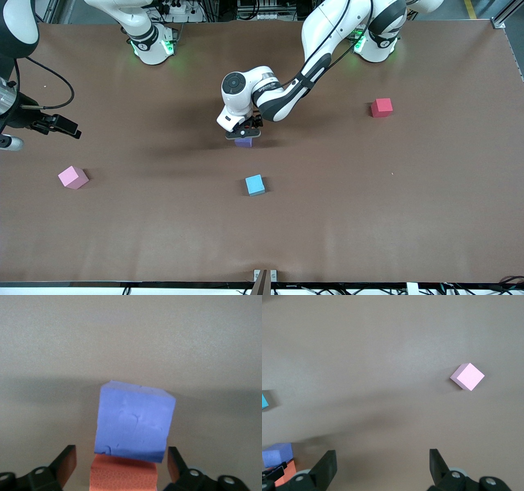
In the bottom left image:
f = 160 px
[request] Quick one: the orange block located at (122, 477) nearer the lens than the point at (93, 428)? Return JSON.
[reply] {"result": true}
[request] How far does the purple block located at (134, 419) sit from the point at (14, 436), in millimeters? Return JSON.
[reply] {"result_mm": 168}
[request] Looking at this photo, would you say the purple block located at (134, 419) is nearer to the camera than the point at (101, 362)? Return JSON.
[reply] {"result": true}
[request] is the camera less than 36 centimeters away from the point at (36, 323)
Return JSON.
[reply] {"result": true}
